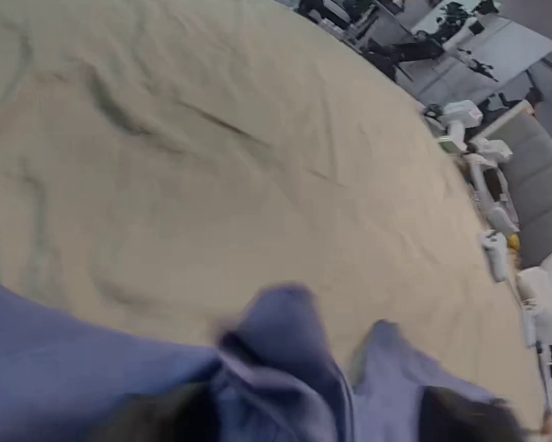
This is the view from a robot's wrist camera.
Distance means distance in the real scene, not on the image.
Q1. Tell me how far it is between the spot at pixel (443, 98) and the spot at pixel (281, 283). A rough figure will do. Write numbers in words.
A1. Three thousand four hundred three millimetres.

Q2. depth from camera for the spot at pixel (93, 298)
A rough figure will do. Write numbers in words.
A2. One hundred twenty-two millimetres.

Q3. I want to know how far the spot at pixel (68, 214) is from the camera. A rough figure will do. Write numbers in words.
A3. One hundred thirty-six millimetres.

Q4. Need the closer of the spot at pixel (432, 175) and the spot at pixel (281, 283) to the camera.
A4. The spot at pixel (281, 283).

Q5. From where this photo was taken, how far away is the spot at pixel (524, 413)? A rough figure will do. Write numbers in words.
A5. Three hundred millimetres.

